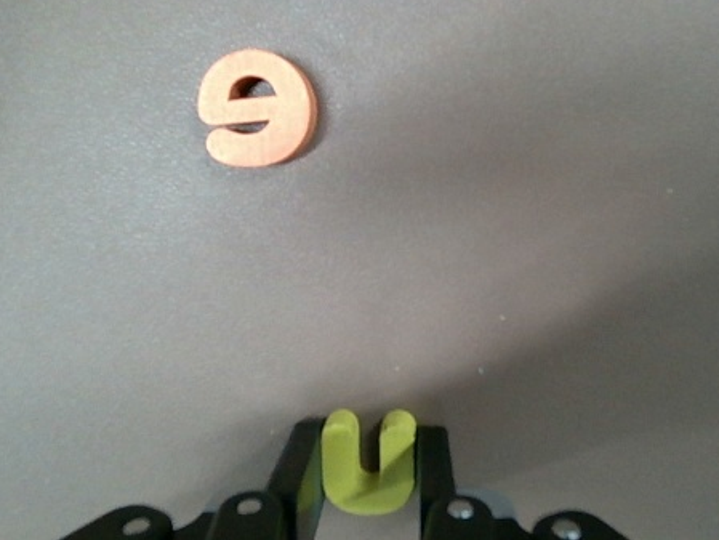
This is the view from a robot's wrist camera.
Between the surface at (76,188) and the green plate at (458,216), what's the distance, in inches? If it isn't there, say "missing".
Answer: missing
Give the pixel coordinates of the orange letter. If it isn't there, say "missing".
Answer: (257,108)
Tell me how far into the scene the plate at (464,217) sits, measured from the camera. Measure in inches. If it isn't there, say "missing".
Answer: missing
